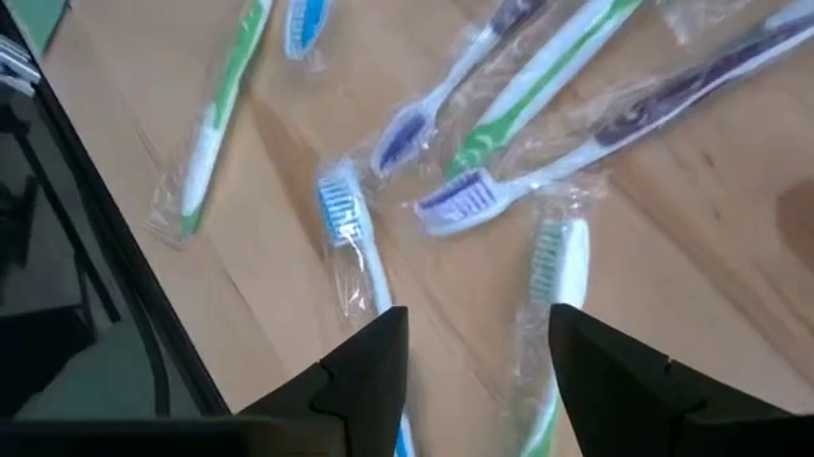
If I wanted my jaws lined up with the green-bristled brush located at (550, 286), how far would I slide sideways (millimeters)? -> About 25 millimeters right.
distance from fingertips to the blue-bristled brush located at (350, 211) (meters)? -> roughly 0.088 meters
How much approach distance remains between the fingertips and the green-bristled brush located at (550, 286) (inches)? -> Approximately 1.6 inches.
